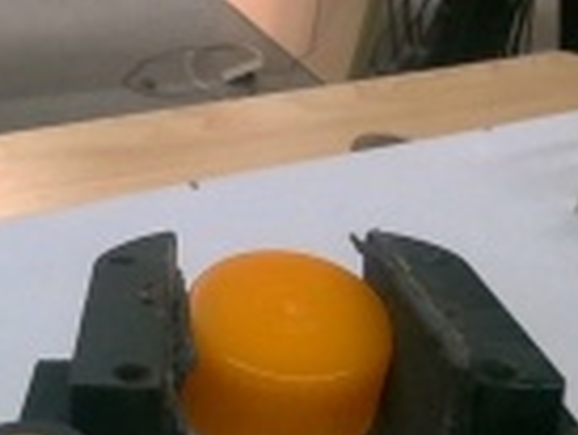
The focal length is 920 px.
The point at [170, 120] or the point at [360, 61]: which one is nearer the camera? point at [170, 120]
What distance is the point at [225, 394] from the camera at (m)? 0.09
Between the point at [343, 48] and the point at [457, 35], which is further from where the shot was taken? point at [343, 48]
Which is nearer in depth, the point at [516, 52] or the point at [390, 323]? point at [390, 323]
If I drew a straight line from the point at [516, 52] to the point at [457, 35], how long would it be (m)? 0.12
